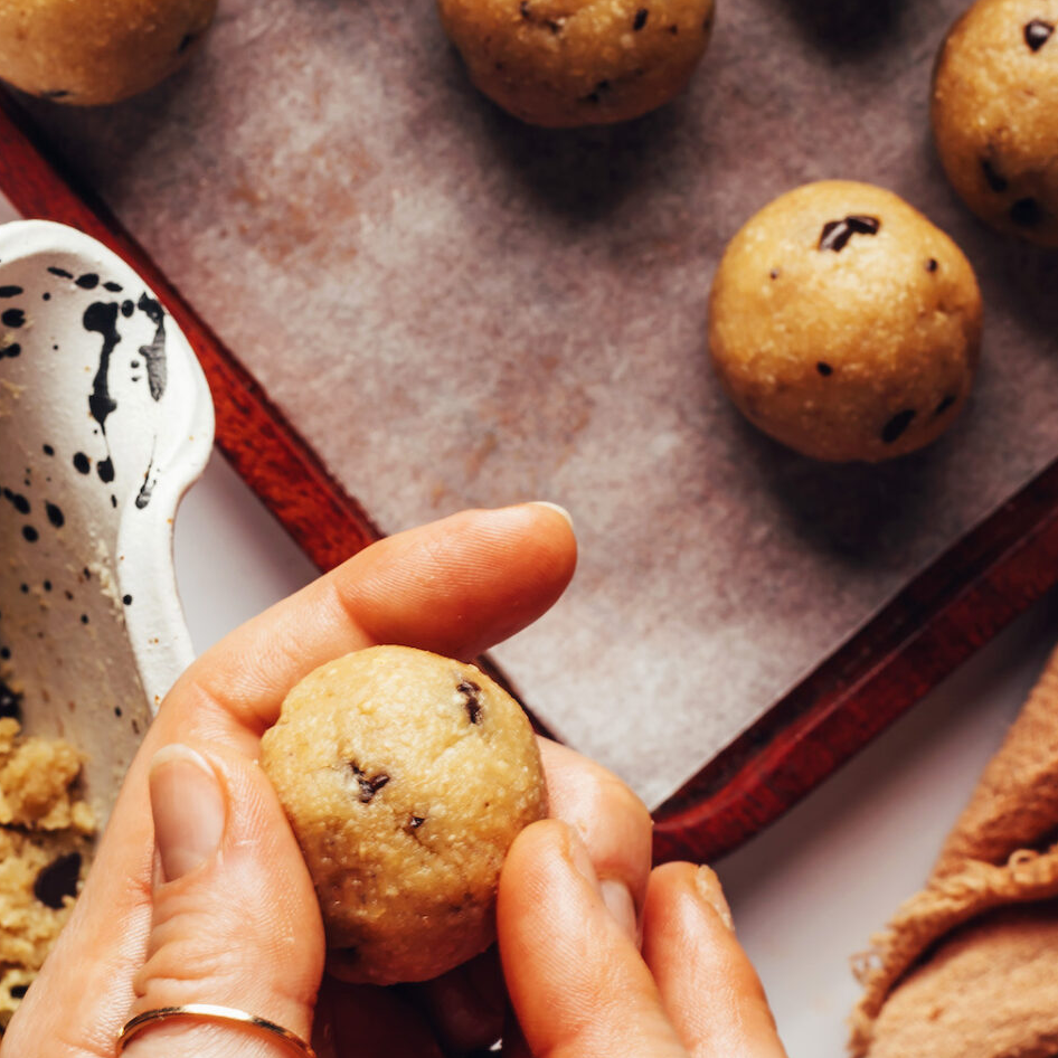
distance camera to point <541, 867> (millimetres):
237
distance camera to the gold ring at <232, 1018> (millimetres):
221
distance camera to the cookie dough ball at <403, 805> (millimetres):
237
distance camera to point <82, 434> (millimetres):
288
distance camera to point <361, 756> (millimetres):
239
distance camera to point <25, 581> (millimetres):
315
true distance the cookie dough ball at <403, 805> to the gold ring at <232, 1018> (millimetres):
31
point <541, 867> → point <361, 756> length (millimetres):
23
